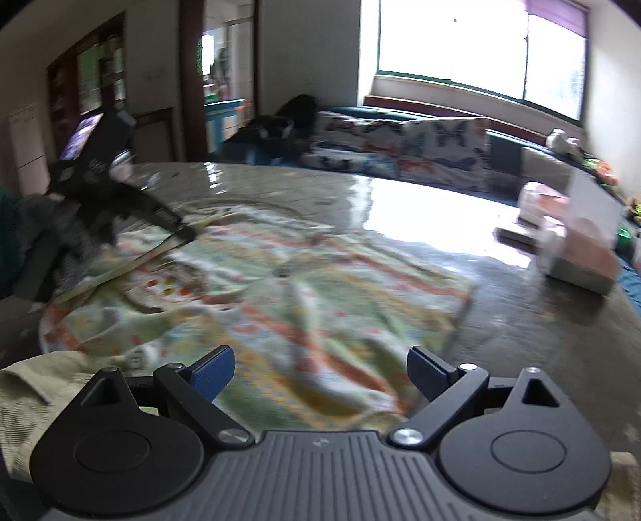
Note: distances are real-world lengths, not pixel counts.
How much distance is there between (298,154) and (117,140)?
5.631ft

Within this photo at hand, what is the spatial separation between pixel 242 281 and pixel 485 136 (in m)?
1.85

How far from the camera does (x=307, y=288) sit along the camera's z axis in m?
0.27

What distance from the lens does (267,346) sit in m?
0.21

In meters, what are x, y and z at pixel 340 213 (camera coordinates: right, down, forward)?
(0.027, -0.091, 0.416)

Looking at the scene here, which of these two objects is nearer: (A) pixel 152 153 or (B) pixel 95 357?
(B) pixel 95 357

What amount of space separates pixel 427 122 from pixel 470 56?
1237 mm

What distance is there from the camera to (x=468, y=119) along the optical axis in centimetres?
148.5

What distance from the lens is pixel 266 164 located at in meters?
1.59

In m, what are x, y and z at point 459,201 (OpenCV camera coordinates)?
(0.251, -0.138, 0.486)

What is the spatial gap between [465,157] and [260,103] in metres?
1.57

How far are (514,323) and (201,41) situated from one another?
306.8 cm

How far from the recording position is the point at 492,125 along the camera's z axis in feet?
5.86

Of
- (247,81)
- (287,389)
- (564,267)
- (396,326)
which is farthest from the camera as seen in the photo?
(247,81)

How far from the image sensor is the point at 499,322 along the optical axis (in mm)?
241

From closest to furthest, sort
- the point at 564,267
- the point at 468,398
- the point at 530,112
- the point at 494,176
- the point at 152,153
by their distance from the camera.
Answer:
the point at 468,398 → the point at 564,267 → the point at 494,176 → the point at 530,112 → the point at 152,153

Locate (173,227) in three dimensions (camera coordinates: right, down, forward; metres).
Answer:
(-0.143, -0.049, 0.262)

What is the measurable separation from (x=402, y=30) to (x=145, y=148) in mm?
2786

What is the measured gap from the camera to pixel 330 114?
1.75 meters

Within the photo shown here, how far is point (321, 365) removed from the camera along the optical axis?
7.72 inches

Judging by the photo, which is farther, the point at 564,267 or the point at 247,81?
the point at 247,81

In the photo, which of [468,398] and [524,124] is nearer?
[468,398]

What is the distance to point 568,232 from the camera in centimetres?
27.7
